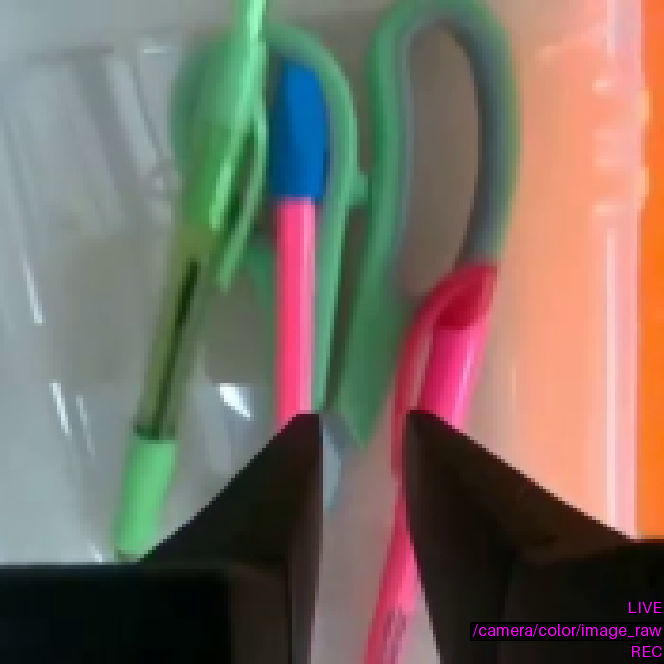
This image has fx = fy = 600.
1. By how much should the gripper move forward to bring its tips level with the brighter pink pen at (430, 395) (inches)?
0.8
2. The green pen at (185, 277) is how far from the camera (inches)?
4.8
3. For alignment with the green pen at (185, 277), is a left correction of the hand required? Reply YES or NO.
YES
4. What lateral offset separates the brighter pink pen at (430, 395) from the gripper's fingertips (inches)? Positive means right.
+0.7
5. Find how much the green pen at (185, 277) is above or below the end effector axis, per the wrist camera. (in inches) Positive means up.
+0.9
